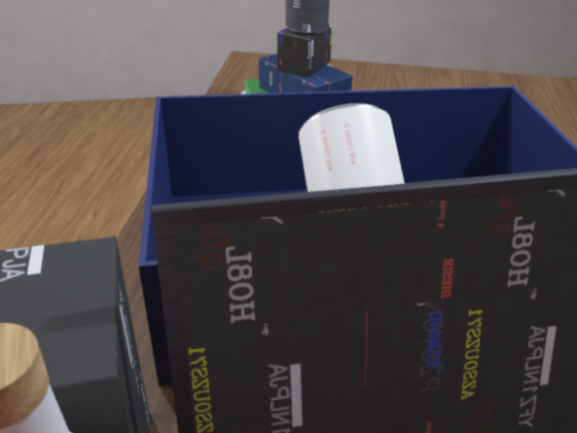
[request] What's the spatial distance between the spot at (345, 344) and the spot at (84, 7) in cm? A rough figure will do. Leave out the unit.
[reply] 252
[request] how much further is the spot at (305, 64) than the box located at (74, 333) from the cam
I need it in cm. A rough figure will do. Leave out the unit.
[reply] 45
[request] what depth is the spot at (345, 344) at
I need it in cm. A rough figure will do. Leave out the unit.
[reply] 34
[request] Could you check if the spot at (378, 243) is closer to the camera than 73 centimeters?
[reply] yes
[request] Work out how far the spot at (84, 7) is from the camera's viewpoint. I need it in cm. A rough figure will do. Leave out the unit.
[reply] 253
